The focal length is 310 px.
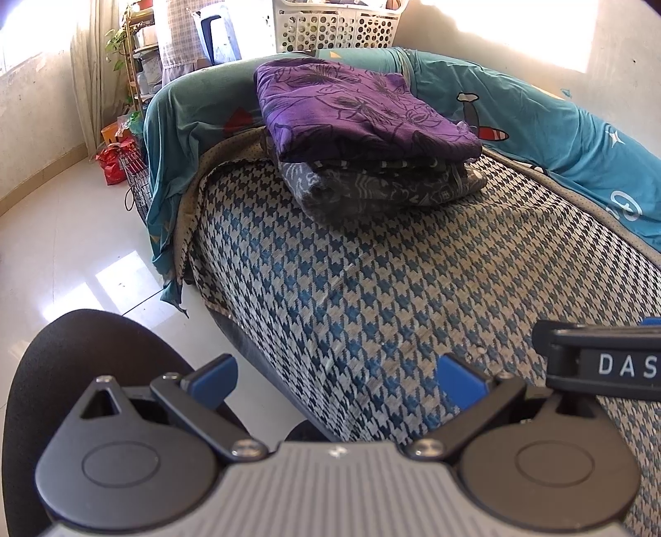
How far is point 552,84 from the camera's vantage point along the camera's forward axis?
1.449 ft

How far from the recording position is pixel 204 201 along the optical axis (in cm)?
40.3

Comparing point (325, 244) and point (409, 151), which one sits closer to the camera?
point (409, 151)

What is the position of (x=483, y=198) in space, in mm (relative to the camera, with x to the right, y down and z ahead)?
(223, -133, 424)

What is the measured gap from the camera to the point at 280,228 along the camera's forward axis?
35.4 centimetres

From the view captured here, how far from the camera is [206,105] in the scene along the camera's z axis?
0.361 meters

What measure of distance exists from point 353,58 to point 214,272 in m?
0.484

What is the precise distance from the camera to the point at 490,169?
486 mm

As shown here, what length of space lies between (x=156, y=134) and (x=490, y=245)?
48.3 centimetres

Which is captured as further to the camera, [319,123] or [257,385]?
[257,385]

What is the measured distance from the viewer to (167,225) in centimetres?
42.6

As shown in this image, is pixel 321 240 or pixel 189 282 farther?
pixel 189 282

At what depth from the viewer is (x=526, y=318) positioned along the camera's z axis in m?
0.281

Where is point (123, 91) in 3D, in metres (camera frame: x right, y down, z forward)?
(-1.506, -1.365, 1.445)

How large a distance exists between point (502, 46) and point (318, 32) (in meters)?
0.422

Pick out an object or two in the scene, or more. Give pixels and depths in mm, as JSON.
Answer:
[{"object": "teal-draped armrest", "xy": [186, 107], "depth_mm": 340}]

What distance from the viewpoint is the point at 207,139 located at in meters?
0.390

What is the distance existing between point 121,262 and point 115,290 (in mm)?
128
